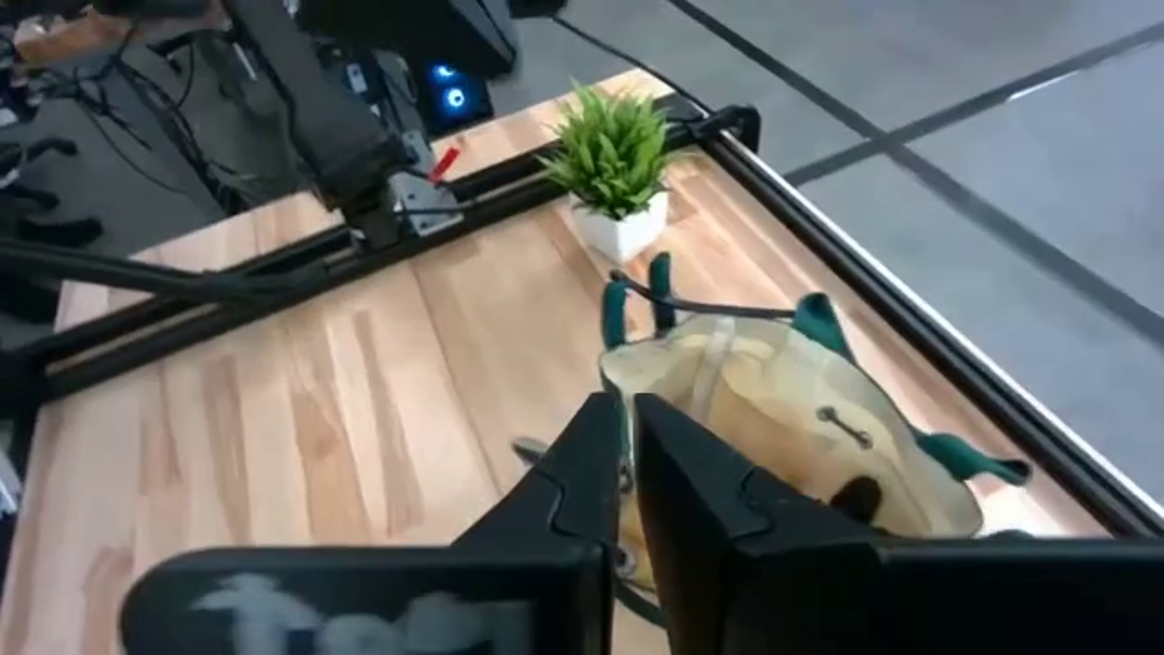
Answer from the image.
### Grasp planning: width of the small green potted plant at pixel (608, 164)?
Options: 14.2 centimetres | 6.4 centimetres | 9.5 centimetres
9.5 centimetres

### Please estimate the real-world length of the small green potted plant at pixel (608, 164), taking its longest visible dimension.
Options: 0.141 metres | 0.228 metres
0.141 metres

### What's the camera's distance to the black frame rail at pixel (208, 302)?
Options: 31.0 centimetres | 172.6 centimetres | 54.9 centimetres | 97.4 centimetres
54.9 centimetres

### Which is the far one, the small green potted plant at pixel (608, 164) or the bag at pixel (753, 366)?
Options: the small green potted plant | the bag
the small green potted plant

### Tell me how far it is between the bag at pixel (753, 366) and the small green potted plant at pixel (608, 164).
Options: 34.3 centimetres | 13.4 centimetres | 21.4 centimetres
21.4 centimetres

